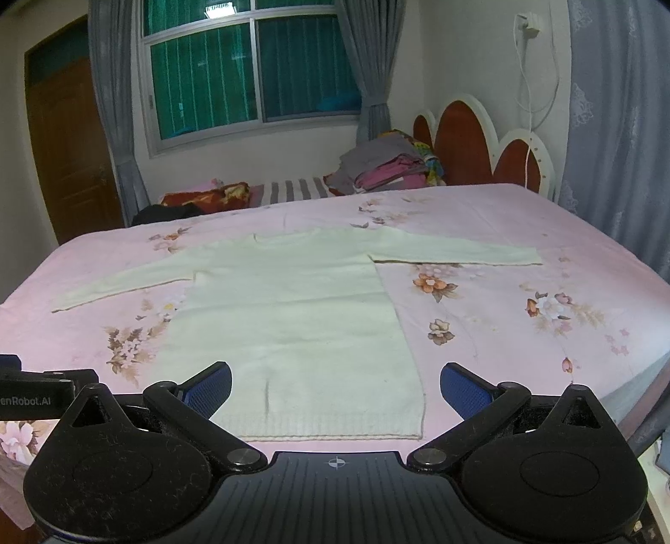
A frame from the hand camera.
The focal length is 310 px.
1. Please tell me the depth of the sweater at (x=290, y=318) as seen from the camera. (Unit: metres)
0.460 m
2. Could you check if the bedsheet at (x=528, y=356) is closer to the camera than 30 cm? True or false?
false
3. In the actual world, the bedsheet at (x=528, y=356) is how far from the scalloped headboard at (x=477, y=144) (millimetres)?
1342 mm
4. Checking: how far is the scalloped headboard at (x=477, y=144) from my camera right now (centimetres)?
136.3 cm
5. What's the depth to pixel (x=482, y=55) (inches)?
48.0 in
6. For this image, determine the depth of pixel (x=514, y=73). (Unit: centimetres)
103.6 cm
